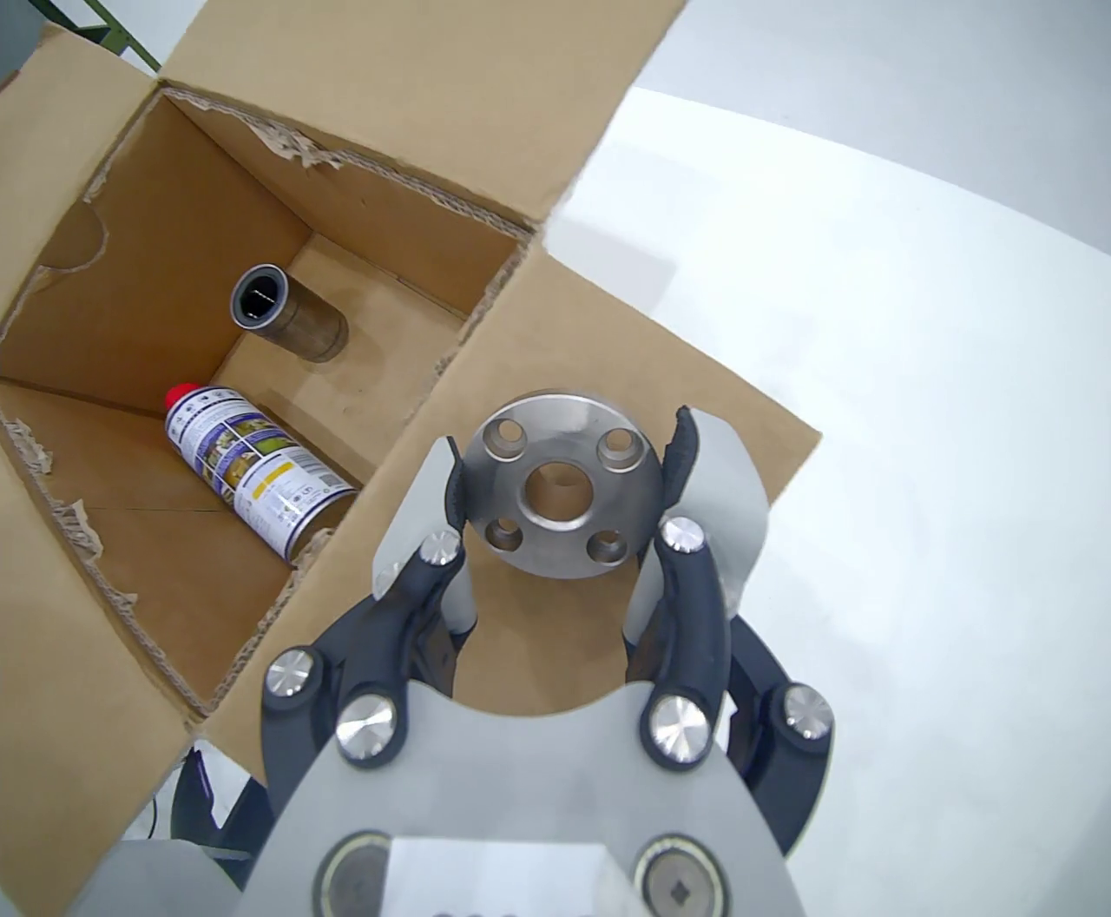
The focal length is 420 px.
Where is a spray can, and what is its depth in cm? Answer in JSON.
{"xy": [275, 485], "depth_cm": 27.5}
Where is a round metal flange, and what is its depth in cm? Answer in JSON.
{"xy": [561, 526], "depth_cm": 10.9}
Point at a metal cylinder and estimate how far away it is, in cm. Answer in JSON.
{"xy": [264, 291], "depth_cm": 31.2}
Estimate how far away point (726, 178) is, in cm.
30.6
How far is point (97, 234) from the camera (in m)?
0.263
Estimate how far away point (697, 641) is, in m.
0.066
